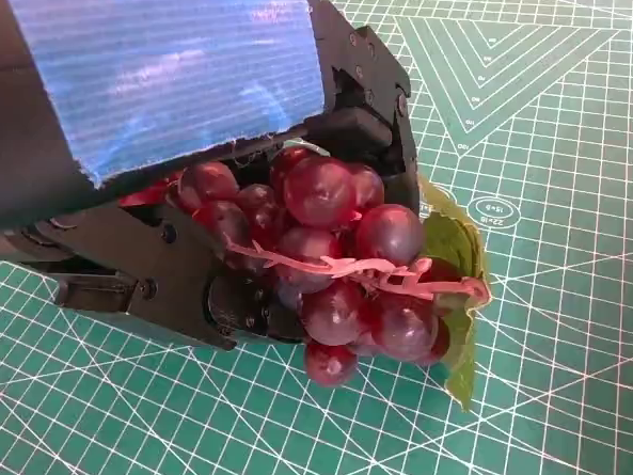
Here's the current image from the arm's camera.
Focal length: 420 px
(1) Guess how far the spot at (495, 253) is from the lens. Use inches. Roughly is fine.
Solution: I'd estimate 6 inches.
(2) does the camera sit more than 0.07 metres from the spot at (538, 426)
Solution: yes
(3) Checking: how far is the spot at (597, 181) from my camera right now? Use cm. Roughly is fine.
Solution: Around 17 centimetres.
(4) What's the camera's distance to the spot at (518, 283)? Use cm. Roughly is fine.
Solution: Depth: 15 centimetres.
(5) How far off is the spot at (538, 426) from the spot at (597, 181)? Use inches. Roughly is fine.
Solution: Just about 4 inches.
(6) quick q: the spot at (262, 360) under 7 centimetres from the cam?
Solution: no
